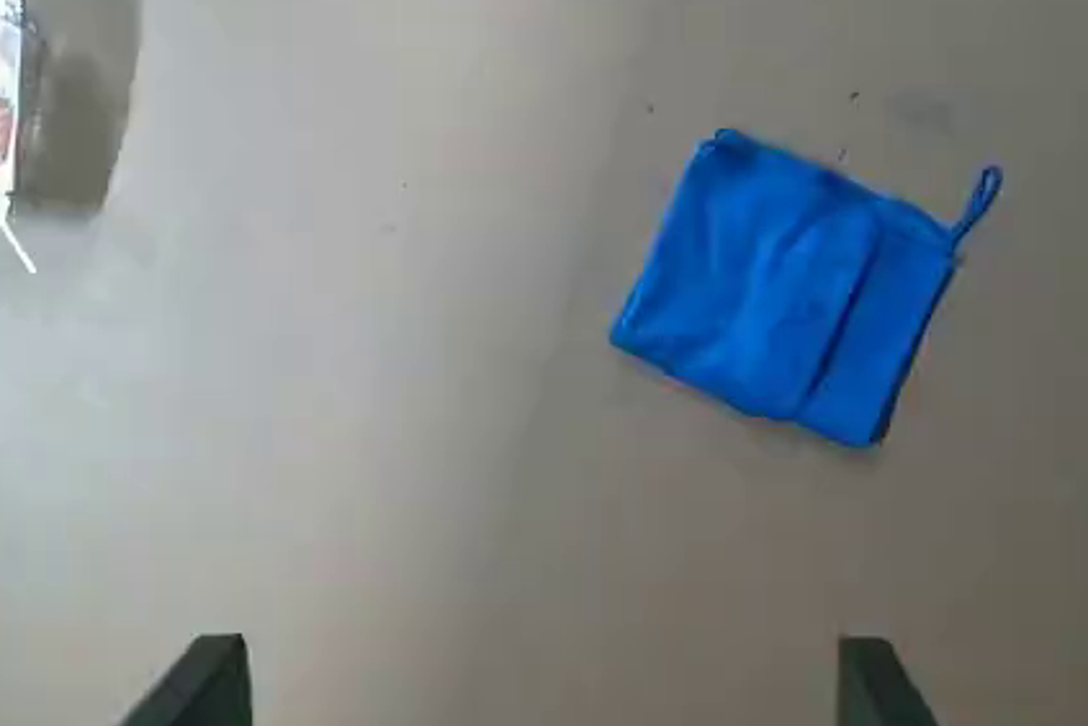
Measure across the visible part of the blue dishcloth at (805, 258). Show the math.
Actual size ≈ 16.9 cm
Endpoints: (674, 196), (927, 317)
Apparent size = √((927 − 674)² + (317 − 196)²) = 280 px
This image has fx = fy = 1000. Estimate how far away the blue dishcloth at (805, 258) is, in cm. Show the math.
Depth = focal length × actual size / apparent size = 1000 × 16.9 / 280 = 60.4 cm
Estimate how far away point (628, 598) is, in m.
0.62
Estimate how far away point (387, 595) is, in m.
0.63
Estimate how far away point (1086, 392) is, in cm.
60.6
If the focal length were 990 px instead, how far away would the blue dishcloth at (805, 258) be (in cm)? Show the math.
Depth = focal length × actual size / apparent size = 990 × 16.9 / 280 = 59.8 cm
